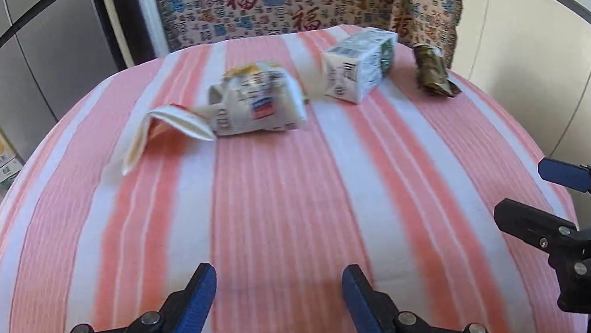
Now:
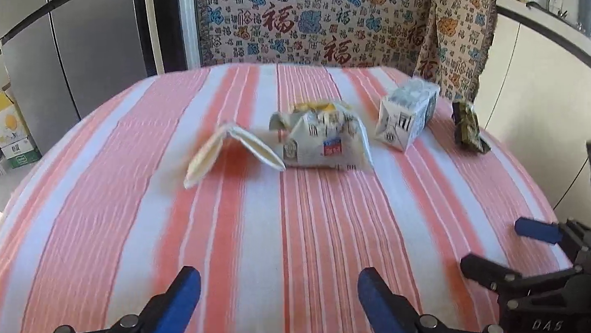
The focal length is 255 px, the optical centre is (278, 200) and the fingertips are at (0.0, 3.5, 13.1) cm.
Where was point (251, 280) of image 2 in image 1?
[181, 256]
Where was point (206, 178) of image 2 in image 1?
[146, 162]
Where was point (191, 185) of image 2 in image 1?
[129, 172]
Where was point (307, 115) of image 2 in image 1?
[233, 81]
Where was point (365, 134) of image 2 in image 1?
[297, 89]
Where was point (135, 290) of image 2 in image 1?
[88, 280]
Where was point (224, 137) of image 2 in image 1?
[148, 119]
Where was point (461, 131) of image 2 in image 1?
[423, 75]
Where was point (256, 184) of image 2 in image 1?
[193, 160]
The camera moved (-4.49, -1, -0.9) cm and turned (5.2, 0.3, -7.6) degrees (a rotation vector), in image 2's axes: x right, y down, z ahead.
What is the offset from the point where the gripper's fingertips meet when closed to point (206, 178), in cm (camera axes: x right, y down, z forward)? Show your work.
Same point in image 1: (146, 162)
Lens distortion: too large to triangulate
Depth ≈ 19.6 cm
Right of the camera ≈ -5.7 cm
Down from the camera ≈ -1.8 cm
From the fingertips = (right, down, depth) − fingertips = (-5.7, -1.8, 19.6) − (0.0, 3.5, 13.1) = (-5.7, -5.3, 6.5) cm
Is that point where the fingertips would close? no
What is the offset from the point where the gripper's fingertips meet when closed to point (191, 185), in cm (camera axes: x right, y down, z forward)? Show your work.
Same point in image 1: (129, 172)
Lens distortion: too large to triangulate
Depth ≈ 17.0 cm
Right of the camera ≈ -6.1 cm
Down from the camera ≈ -1.0 cm
From the fingertips = (right, down, depth) − fingertips = (-6.1, -1.0, 17.0) − (0.0, 3.5, 13.1) = (-6.1, -4.5, 3.9) cm
Is that point where the fingertips would close? no
